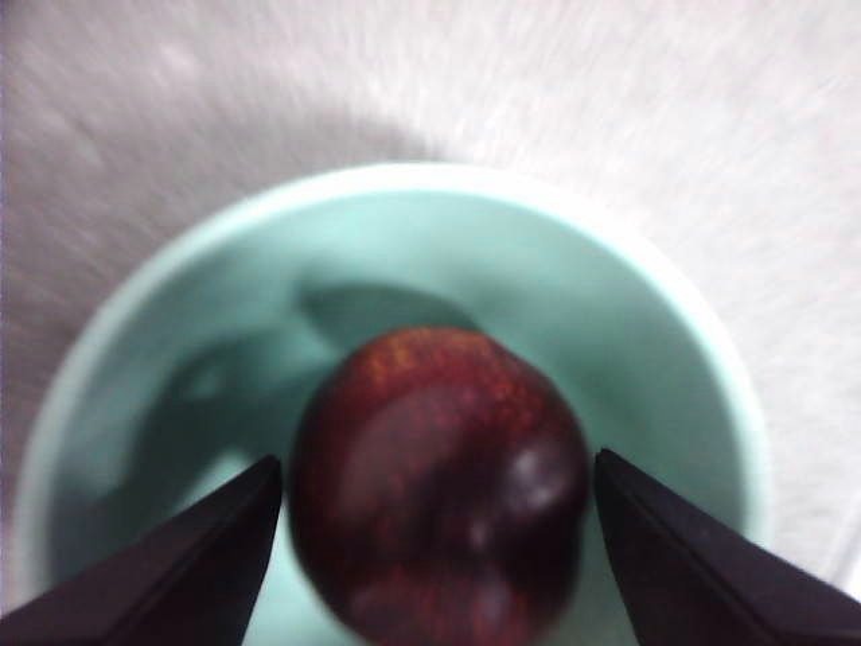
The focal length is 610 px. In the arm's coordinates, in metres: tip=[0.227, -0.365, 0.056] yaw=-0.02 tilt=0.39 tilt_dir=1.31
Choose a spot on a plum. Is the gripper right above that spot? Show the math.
Plum: at (437, 486)
Spot straight below the gripper: (445, 470)
Offset right in the picture: about -0.004 m
Offset up in the picture: about 0.003 m
Picture right, in the arm's axes = (cos(yaw), sin(yaw)) = (cos(-0.02), sin(-0.02)) = (1.000, -0.020)
Picture up, in the arm's axes = (-sin(yaw), cos(yaw)) = (0.020, 1.000)
Move = offset right * picture right + offset up * picture up = -0.004 * (1.000, -0.020) + 0.003 * (0.020, 1.000) = (-0.004, 0.003) m
New position = tip + move = (0.227, -0.365) + (-0.004, 0.003) = (0.223, -0.362) m
Distance to move = sqrt((-0.004)^2 + 0.003^2) = 0.005 m
Lined up (within 0.02 m)? 0.005 < 0.02, so yes
